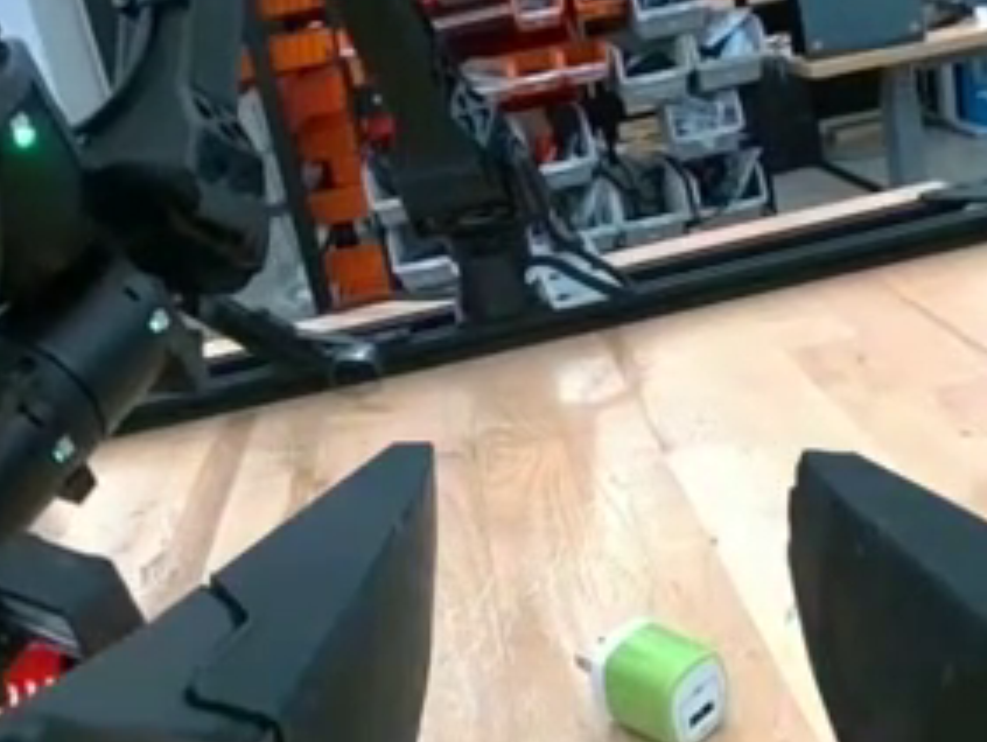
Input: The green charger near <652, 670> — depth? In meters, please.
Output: Roughly 0.359m.
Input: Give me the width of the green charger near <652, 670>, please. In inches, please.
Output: Roughly 1.8in.
